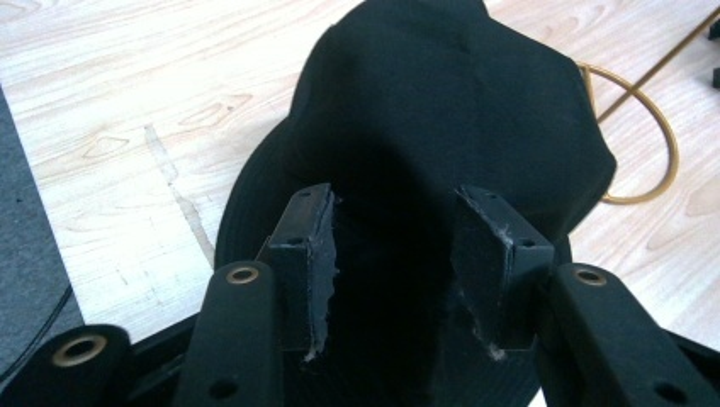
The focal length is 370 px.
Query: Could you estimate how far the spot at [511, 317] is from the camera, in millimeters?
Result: About 79 mm.
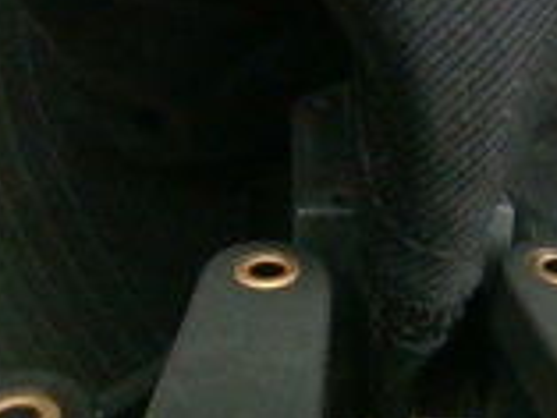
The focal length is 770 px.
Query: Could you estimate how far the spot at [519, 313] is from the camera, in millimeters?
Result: About 73 mm.
